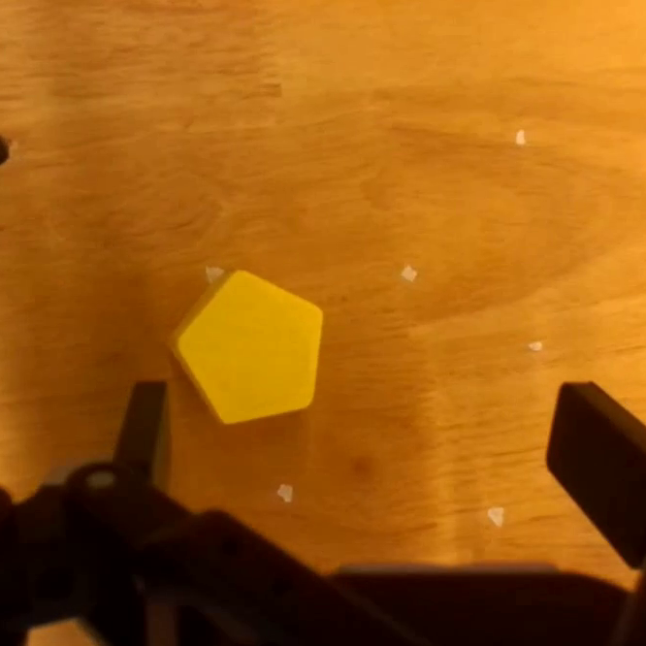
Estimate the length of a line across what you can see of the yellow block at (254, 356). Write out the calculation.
Actual size: about 4.4 cm
Edge pixels: (183, 321), (314, 386)
Apparent size = sqrt((314 - 183)^2 + (386 - 321)^2) = 146 px
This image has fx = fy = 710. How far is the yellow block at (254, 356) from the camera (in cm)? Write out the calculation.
Distance from the camera = focal length * actual size / apparent size = 710 * 4.4 / 146 = 21.4 cm
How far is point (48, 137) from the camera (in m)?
0.225
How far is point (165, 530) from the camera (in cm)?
9.5
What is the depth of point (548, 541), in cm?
25.3
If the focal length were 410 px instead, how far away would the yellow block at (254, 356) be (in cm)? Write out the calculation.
Distance from the camera = focal length * actual size / apparent size = 410 * 4.4 / 146 = 12.4 cm
